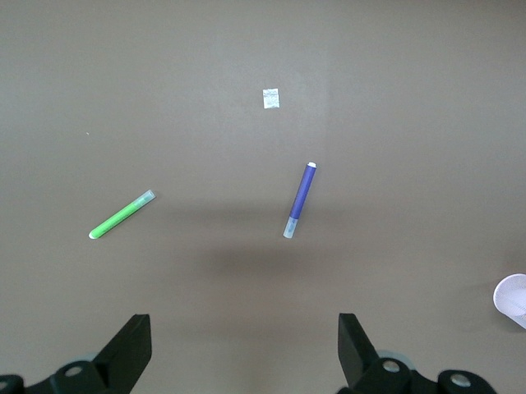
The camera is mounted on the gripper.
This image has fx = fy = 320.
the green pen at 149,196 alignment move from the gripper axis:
Left 7.3 inches; up 1.4 inches.
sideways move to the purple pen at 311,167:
Right 3.3 inches.
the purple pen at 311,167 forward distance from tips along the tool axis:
14.3 inches.
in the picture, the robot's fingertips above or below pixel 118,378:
Above.
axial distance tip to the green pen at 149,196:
14.7 inches.
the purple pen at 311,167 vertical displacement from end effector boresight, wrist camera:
Up 3.3 inches.
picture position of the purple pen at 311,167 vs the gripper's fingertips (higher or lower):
Higher.
